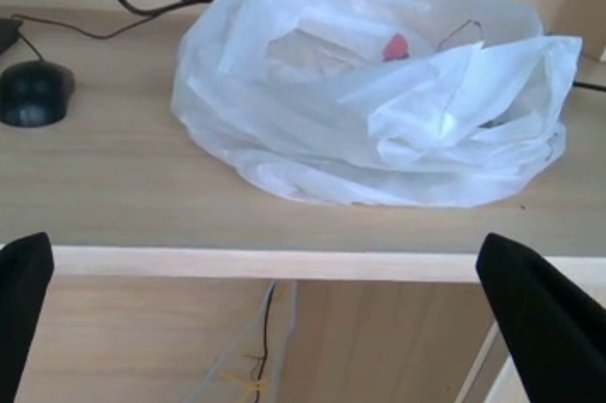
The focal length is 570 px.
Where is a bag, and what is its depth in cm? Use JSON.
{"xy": [374, 82], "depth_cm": 24.9}
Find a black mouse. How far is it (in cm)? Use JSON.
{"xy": [36, 84], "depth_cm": 41.0}
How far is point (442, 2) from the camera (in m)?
0.492
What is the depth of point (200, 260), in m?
0.297
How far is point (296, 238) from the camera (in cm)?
31.1
